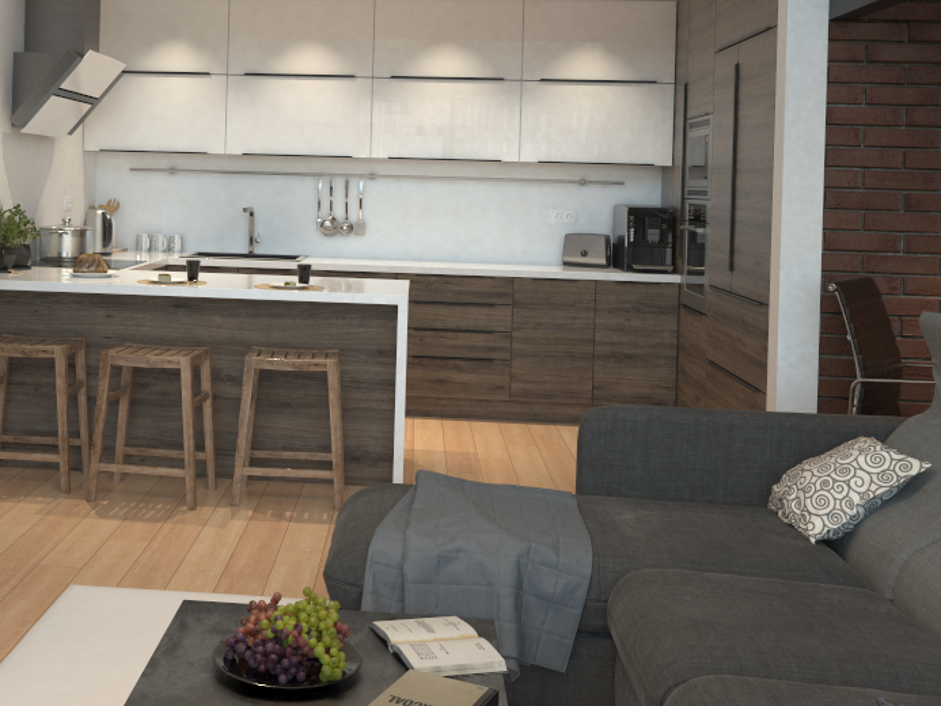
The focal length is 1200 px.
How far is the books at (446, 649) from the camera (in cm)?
249.8
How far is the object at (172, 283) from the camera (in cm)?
525.1
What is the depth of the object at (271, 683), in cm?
237.2
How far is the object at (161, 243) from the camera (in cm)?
742.4
